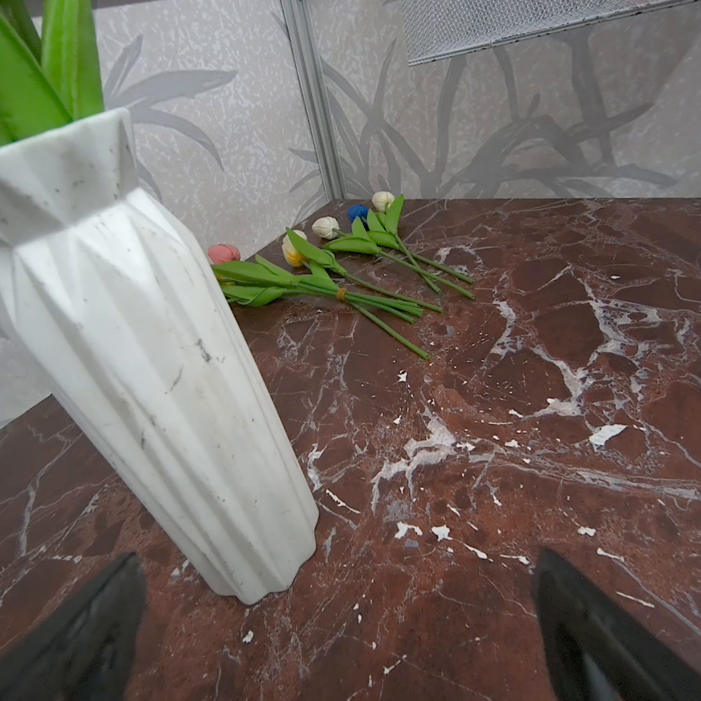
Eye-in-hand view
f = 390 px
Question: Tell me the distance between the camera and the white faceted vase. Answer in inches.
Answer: approx. 5.5 in

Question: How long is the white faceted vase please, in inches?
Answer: approx. 9.3 in

